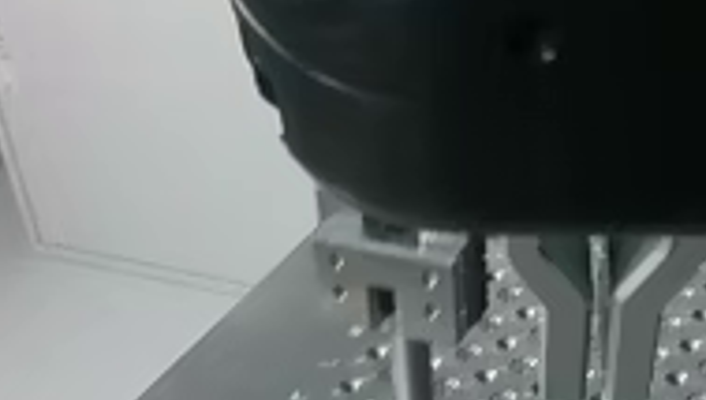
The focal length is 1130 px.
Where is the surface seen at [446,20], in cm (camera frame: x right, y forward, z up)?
(0.7, 8.1, 1.3)

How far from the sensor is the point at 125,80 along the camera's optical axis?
161.3cm

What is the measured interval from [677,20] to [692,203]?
1.7cm

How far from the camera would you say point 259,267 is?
1.678 m

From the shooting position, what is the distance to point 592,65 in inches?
3.22

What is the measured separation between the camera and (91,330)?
169.1 cm

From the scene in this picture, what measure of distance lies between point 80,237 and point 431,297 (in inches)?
65.87

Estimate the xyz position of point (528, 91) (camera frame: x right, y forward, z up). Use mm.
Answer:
(13, 84, 8)

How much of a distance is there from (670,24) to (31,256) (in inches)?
74.62

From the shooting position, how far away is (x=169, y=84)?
1577mm

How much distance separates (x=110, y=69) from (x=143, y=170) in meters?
0.152

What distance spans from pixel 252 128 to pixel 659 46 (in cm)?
148.2

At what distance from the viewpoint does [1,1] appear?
1646 millimetres

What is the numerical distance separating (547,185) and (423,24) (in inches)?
0.66

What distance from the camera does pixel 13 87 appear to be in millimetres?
1722

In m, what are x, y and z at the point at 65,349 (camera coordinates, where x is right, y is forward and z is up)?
(-0.399, 1.652, -0.212)

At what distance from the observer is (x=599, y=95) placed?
0.273 feet

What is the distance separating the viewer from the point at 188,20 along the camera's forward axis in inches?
59.37
